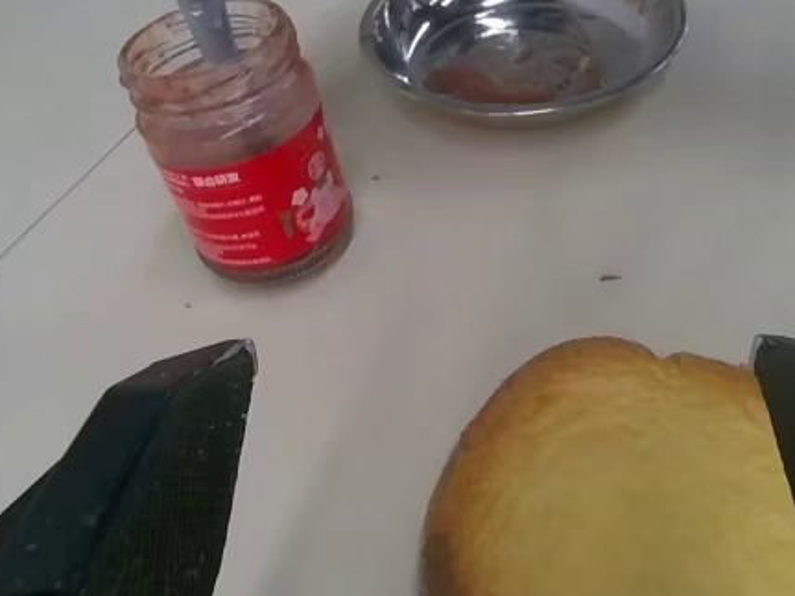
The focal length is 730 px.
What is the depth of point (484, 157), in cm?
28.7
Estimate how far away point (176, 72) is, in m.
0.20
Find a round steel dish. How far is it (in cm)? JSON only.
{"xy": [541, 30], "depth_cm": 34.0}
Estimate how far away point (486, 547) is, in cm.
16.4
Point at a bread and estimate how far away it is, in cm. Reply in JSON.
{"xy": [618, 574], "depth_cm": 15.7}
